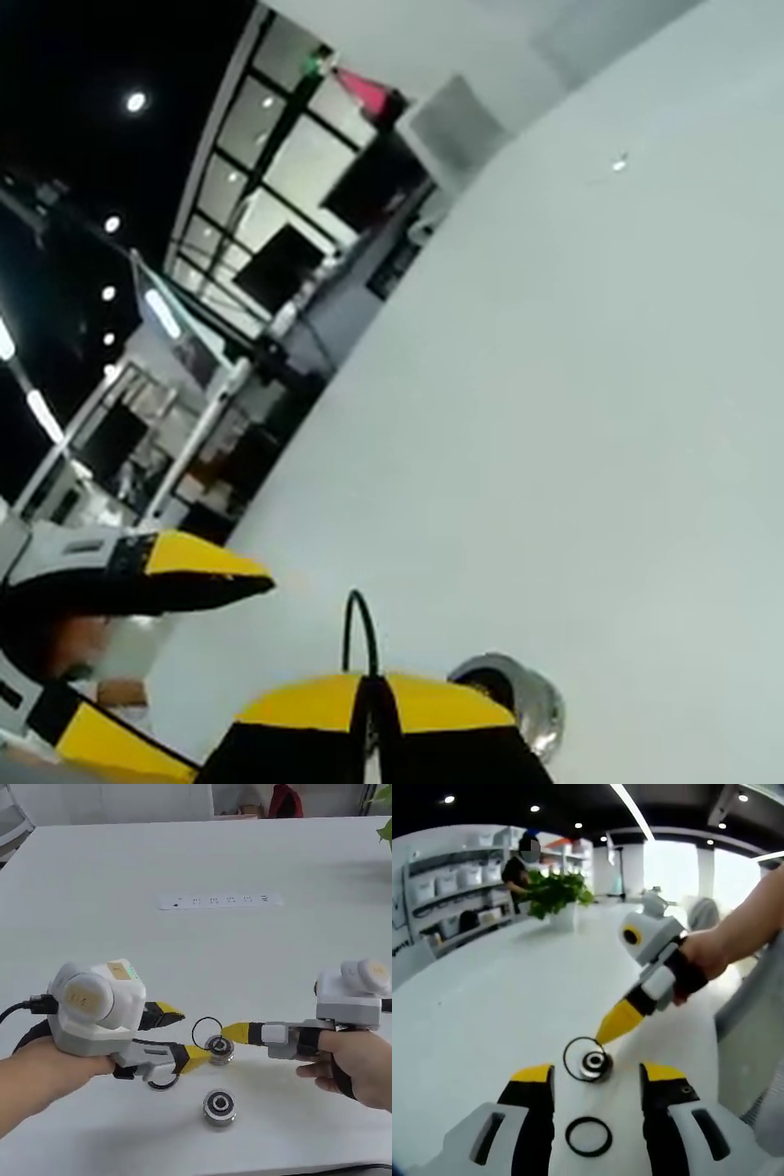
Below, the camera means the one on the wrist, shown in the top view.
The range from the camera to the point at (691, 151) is 0.30 m.
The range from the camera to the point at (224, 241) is 4.10 m.
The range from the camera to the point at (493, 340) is 0.36 m.
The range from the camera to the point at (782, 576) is 0.10 m.
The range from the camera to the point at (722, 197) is 0.23 m.
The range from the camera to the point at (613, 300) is 0.27 m.
